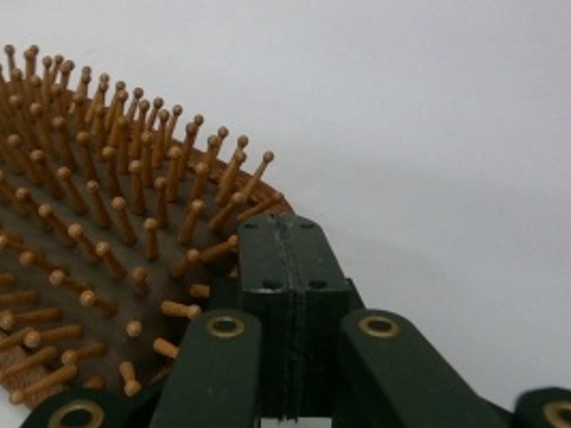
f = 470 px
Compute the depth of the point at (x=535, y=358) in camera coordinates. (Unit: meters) From where the picture was taken, the point at (x=535, y=358) is about 0.128 m away.
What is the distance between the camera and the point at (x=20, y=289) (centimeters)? The distance between the lens and the point at (x=20, y=289) is 9.2 cm.
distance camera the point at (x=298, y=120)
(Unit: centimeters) The range from the camera to the point at (x=298, y=120) is 17.5 cm.
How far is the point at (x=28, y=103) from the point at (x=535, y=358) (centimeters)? The segment joining the point at (x=28, y=103) and the point at (x=535, y=358) has a length of 15.2 cm.
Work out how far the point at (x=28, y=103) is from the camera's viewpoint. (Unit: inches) The range from the camera to the point at (x=28, y=103) is 4.8 in.
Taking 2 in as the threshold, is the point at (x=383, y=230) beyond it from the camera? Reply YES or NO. YES
